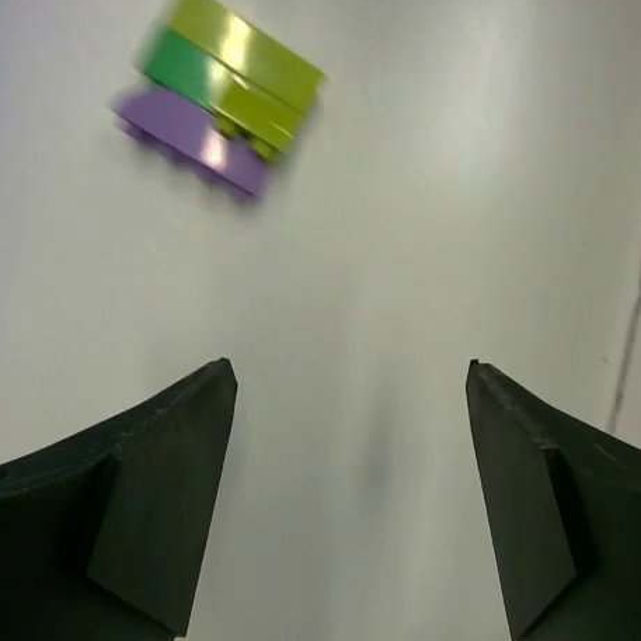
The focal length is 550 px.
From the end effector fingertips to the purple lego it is 0.135 m.
